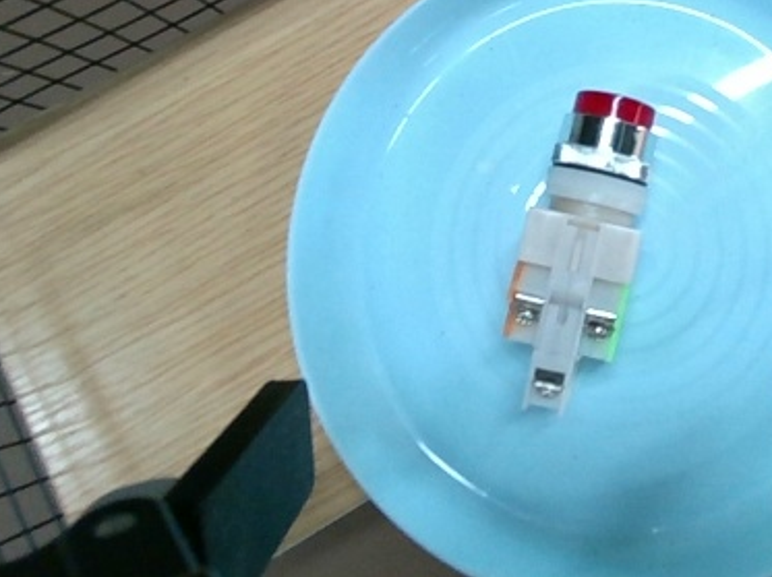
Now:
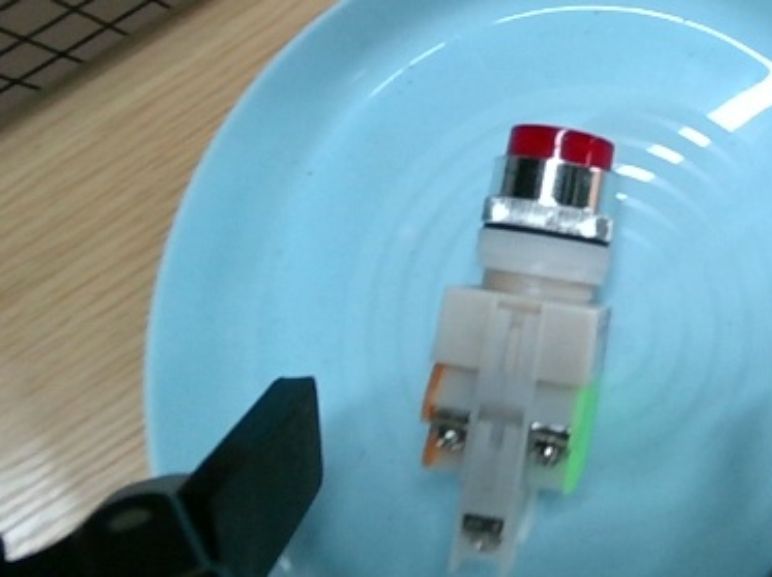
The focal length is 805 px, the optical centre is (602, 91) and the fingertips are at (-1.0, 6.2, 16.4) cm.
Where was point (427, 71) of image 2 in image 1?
[506, 42]
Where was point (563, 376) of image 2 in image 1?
[613, 277]
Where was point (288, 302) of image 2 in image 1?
[388, 215]
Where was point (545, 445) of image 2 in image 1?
[596, 325]
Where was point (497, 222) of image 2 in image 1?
[566, 162]
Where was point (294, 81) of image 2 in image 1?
[405, 41]
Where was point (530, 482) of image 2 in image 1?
[584, 351]
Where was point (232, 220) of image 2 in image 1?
[351, 147]
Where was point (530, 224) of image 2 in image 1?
[592, 165]
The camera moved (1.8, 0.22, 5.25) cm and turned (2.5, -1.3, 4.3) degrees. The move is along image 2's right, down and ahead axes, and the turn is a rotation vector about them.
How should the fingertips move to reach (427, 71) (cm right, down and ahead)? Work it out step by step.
In image 1: (506, 42)
Lens distortion: small
With the camera's turn undone = (506, 42) rotated by (-2.5, 1.3, -4.3) degrees = (523, 84)
Disparity in x = 523 - 427 = 96 px
Pixels from centre = 523 - 602 = -79 px
Depth = (focal length × move right - pixels from centre × move ahead) / disparity = (805 × 1.8 - (-79) × 5.25) / 96 = (1449 - (-414.75)) / 96 = 1863.75 / 96 = 19.4 cm
Right of the camera = (x - centre x) × depth / focal length = (427 - 602) × 19.4 / 805 = -4.2 cm
Down from the camera = (y - centre y) × depth / focal length = (71 - 91) × 19.4 / 805 = -0.5 cm
From the fingertips = (right, down, depth) - fingertips = (-4.2, -0.5, 19.4) - (-1.0, 6.2, 16.4) = (-3.2, -6.7, 3.0) cm
Is that point where the fingertips would close? no
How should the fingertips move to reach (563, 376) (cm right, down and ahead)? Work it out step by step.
In image 1: (613, 277)
Lens distortion: small
With the camera's turn undone = (613, 277) rotated by (-2.5, 1.3, -4.3) degrees = (647, 312)
Disparity in x = 647 - 563 = 84 px
Pixels from centre = 647 - 602 = 45 px
Depth = (focal length × move right - pixels from centre × move ahead) / disparity = (805 × 1.8 - 45 × 5.25) / 84 = (1449 - 236.25) / 84 = 1212.75 / 84 = 14.4 cm
Right of the camera = (x - centre x) × depth / focal length = (563 - 602) × 14.4 / 805 = -0.7 cm
Down from the camera = (y - centre y) × depth / focal length = (376 - 91) × 14.4 / 805 = 5.1 cm
From the fingertips = (right, down, depth) - fingertips = (-0.7, 5.1, 14.4) - (-1.0, 6.2, 16.4) = (0.3, -1.1, -2.0) cm
Is that point where the fingertips would close? maybe
